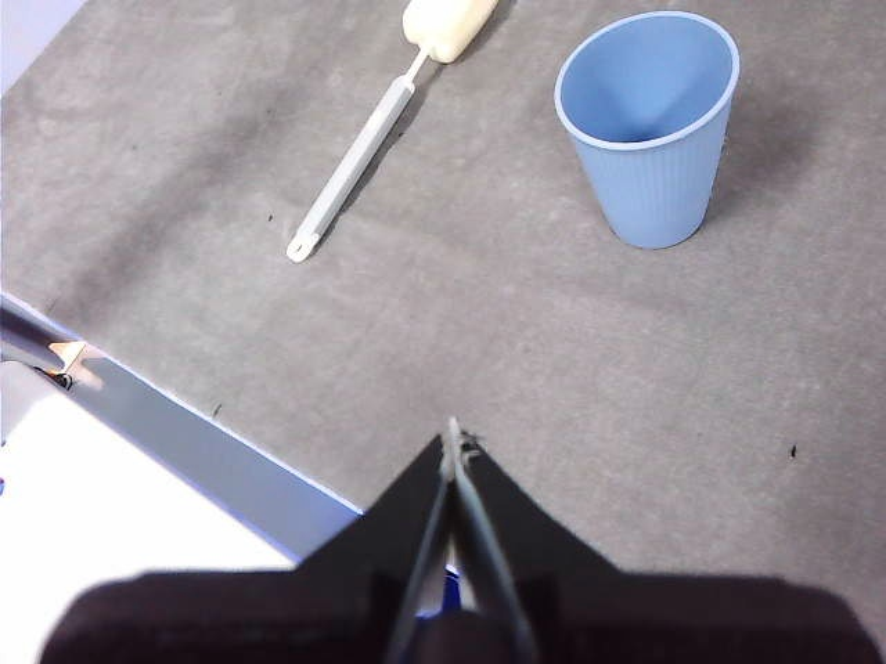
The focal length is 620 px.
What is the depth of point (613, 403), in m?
0.339
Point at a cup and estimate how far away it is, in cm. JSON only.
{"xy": [649, 125], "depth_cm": 36.6}
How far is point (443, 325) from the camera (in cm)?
39.5
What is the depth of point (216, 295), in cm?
46.9
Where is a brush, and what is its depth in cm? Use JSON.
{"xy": [367, 139], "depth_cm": 47.7}
